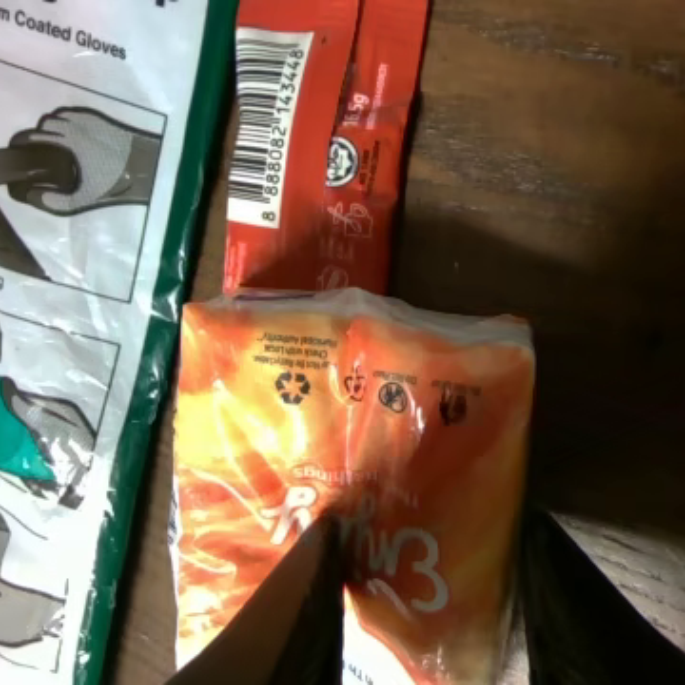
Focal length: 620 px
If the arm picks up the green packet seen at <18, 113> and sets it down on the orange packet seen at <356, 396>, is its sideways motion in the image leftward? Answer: no
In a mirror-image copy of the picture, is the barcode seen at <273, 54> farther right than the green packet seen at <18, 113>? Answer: no
